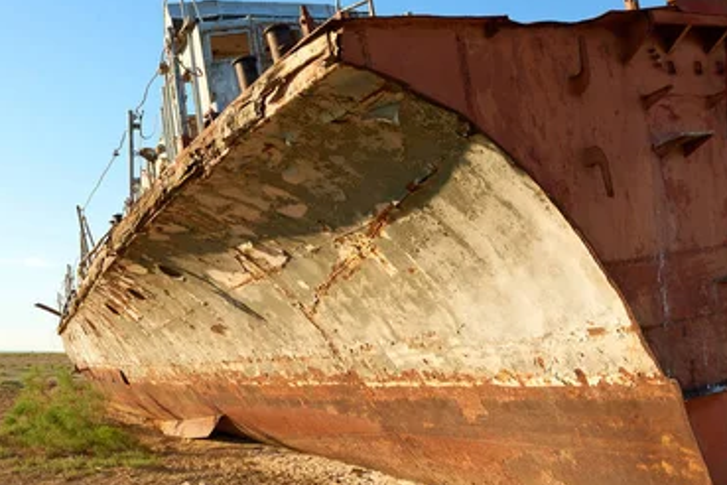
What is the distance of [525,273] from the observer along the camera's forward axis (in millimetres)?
3768

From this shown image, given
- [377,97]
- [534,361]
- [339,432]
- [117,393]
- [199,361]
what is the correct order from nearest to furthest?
[377,97], [534,361], [339,432], [199,361], [117,393]

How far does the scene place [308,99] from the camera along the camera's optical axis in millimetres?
3382

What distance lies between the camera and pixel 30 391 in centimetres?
1096

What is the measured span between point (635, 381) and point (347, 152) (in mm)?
1757

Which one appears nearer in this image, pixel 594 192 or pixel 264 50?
pixel 594 192

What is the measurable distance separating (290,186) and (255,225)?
674 millimetres

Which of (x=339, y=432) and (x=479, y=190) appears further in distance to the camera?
(x=339, y=432)

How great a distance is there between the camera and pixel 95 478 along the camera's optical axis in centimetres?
653

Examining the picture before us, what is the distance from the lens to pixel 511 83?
3.45 metres

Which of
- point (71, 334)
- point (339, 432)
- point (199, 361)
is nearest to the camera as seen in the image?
point (339, 432)

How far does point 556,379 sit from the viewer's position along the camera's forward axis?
3800mm

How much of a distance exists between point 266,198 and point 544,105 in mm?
1740

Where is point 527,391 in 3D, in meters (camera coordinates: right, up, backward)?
(0.86, -0.78, -3.97)

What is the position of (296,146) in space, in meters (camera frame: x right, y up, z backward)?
(-0.34, 0.49, -3.86)

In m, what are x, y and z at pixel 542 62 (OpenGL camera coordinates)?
(0.84, 0.85, -3.55)

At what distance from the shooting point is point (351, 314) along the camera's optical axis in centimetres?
485

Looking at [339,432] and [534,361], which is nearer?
[534,361]

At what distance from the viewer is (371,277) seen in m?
4.51

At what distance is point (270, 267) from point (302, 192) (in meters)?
1.03

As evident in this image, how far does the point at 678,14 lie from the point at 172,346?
234 inches

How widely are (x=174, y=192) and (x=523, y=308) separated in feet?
7.55

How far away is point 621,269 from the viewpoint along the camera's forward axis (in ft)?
11.7
